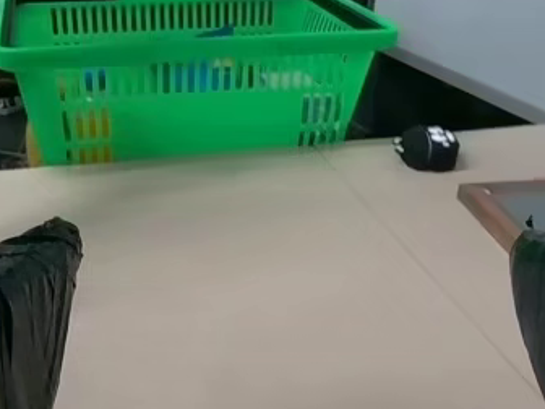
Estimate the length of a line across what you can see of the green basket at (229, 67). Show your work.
Physical span ≈ 34.2 cm
Edges: (15, 75), (369, 63)
Apparent span = √((369 - 15)² + (75 - 63)²) = 354 px
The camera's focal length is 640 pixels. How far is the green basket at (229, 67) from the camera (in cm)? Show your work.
Depth = focal length × physical span / apparent span = 640 × 34.2 / 354 = 61.8 cm
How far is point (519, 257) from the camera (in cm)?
9.9
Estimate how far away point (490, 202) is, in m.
0.543
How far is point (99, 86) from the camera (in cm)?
59.7
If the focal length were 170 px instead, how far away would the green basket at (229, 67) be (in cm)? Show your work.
Depth = focal length × physical span / apparent span = 170 × 34.2 / 354 = 16.4 cm
